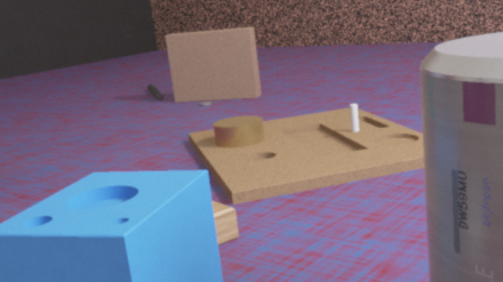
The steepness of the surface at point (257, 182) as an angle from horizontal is 1°.
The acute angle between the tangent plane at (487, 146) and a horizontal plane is 90°.
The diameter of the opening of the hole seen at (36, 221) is 0.4 inches.
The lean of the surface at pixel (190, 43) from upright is 0°.
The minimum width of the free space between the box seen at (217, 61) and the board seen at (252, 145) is 7.1 inches.
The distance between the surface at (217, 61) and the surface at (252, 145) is 11.6 inches.
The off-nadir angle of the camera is 77°.
